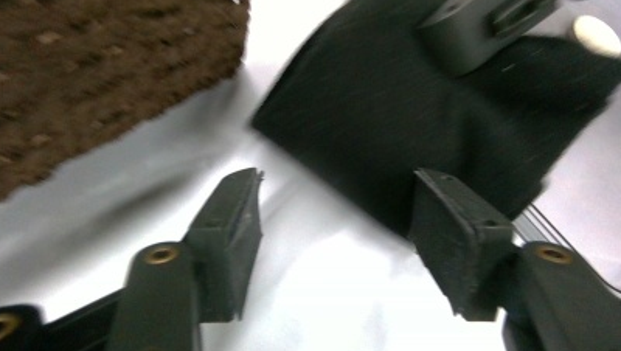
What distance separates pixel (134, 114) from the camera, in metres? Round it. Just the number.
0.11

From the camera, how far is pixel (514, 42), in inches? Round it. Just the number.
4

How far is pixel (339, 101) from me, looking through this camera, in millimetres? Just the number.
112

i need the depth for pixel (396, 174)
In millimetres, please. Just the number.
110

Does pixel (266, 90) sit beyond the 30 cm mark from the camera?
No.

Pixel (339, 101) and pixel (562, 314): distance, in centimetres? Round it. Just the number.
8

